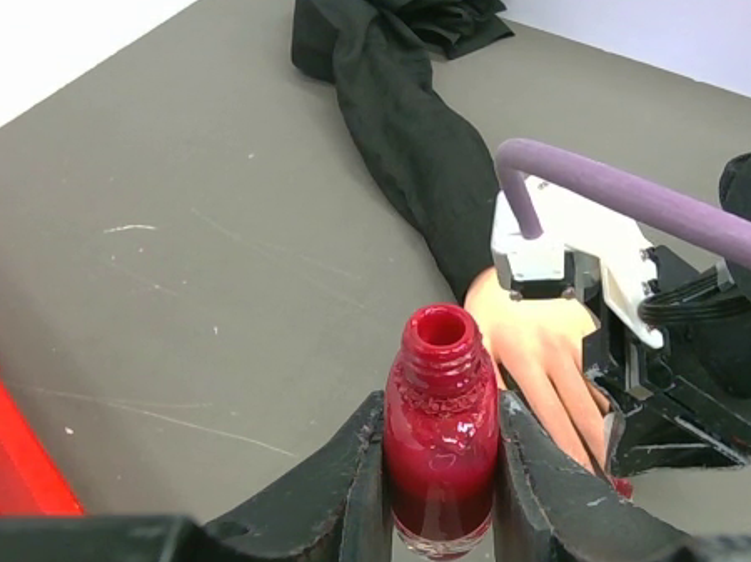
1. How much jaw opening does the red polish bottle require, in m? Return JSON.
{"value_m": 0.019}
